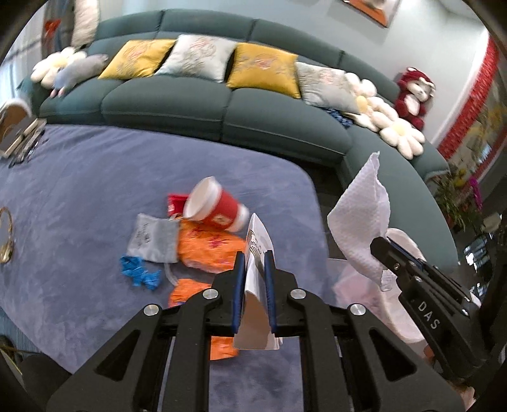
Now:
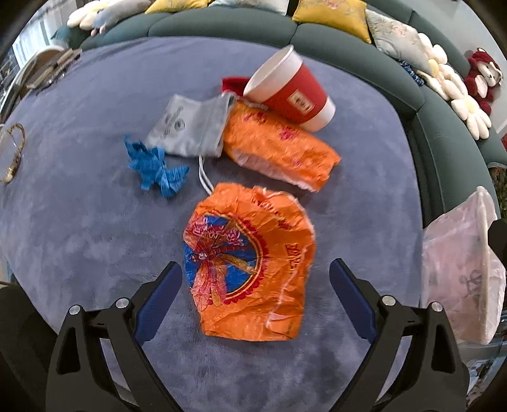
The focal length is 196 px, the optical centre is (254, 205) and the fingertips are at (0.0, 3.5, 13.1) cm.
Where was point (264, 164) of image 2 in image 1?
[203, 266]
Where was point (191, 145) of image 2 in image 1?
[158, 255]
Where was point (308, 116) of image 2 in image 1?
[228, 225]
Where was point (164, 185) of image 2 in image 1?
[149, 284]
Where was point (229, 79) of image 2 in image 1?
[173, 196]
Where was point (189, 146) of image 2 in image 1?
[157, 256]
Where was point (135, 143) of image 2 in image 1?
[124, 257]
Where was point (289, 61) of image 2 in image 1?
[212, 196]
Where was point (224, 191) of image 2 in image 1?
[184, 284]
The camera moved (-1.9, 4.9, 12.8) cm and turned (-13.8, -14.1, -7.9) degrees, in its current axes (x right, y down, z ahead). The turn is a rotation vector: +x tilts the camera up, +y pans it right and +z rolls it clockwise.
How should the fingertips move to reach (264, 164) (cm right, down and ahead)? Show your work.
In image 1: (203, 266)
Lens distortion: too large to triangulate
Depth by eye ≈ 16.4 cm
Right of the camera = (x − centre x) × depth / focal length = (264 − 254) × 16.4 / 196 = 0.8 cm
Down from the camera = (y − centre y) × depth / focal length = (164 − 205) × 16.4 / 196 = -3.4 cm
Offset = (right, down, depth) − fingertips = (0.8, -3.4, 16.4) − (0.0, 3.5, 13.1) = (0.8, -6.9, 3.3) cm
Between the fingers? no
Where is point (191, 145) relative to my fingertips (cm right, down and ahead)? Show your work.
In image 1: (158, 255)
Lens distortion: too large to triangulate
Depth by eye ≈ 17.9 cm
Right of the camera ≈ -6.2 cm
Down from the camera ≈ -5.9 cm
Offset = (right, down, depth) − fingertips = (-6.2, -5.9, 17.9) − (0.0, 3.5, 13.1) = (-6.2, -9.4, 4.8) cm
Between the fingers? no
